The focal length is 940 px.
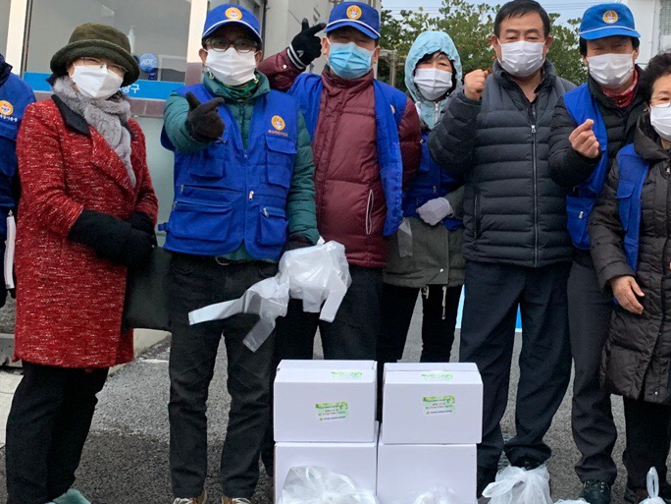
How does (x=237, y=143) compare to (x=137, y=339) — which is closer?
(x=237, y=143)

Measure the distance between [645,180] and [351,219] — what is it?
1.20 metres

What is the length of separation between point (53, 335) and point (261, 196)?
0.85m

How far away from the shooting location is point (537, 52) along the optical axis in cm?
378

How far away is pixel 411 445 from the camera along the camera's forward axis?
3.37 m

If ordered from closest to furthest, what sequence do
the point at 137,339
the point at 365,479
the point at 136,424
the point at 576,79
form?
the point at 365,479
the point at 136,424
the point at 137,339
the point at 576,79

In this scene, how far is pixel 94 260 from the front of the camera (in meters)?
3.55

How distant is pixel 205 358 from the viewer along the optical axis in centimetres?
365

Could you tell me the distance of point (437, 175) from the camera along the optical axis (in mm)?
4177

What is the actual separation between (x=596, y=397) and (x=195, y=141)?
1.83 m

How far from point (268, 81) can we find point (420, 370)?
133 centimetres

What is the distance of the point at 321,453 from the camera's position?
3.39 meters

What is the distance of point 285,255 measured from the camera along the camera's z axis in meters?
3.63

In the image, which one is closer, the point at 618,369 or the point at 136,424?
the point at 618,369

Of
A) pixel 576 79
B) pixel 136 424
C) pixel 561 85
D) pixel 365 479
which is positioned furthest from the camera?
pixel 576 79

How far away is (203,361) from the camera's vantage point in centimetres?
365

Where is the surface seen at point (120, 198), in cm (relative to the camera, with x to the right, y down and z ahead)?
(-78, -20, 360)

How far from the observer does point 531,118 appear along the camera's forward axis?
383cm

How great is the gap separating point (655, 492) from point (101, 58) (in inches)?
98.6

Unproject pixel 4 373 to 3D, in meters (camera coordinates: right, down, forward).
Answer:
(-1.88, 0.68, 5.87)

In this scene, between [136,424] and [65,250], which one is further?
[136,424]

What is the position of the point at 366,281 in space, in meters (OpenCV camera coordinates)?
(0.13, 0.12, 3.94)

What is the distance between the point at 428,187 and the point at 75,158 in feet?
5.00
